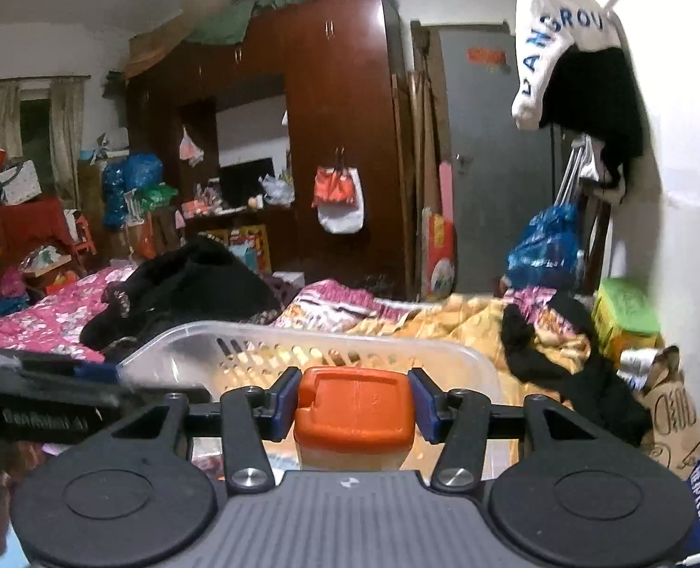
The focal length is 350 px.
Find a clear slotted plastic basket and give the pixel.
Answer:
(321, 332)

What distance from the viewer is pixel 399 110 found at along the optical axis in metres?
2.14

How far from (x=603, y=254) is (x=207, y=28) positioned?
10.457 feet

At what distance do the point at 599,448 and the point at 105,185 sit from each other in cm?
359.4

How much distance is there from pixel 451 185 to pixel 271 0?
2.01 metres

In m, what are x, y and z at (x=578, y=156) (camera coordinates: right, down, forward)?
(1.041, -0.593, 1.286)

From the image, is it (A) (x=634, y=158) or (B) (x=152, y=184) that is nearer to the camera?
(A) (x=634, y=158)

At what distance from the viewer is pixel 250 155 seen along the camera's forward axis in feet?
9.92

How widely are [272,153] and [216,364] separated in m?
2.96

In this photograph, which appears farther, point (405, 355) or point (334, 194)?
point (334, 194)

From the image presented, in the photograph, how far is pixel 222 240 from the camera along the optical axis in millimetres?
2753

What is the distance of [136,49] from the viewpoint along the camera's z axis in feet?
8.16

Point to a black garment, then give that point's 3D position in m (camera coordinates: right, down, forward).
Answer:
[570,372], at (0.546, 0.218, 0.727)

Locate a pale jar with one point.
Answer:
(353, 408)

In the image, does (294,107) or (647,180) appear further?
(294,107)

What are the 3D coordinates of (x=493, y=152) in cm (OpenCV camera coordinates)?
(100.5, -93.1, 219.8)

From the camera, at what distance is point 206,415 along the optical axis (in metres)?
0.09

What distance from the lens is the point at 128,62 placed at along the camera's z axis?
2.54m

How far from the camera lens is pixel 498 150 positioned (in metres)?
2.18

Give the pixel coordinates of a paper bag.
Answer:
(673, 415)

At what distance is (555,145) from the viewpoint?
2.05 meters
